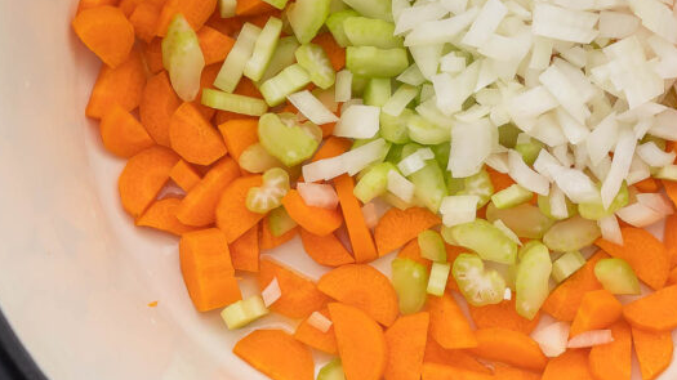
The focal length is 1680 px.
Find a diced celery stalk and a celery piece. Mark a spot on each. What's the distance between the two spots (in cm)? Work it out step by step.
Diced celery stalk: at (533, 278), depth ≈ 42.6 cm
Celery piece: at (182, 58), depth ≈ 42.2 cm
Offset in the image plane ≈ 10.5 cm
Depth offset = 42.6 − 42.2 = 0.4 cm
Total distance = √(offset in the image plane² + depth offset²) = √(10.5² + 0.4²) = 10.5 cm
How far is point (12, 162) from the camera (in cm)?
40.1
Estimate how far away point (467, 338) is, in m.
0.428
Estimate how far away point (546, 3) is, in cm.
42.0
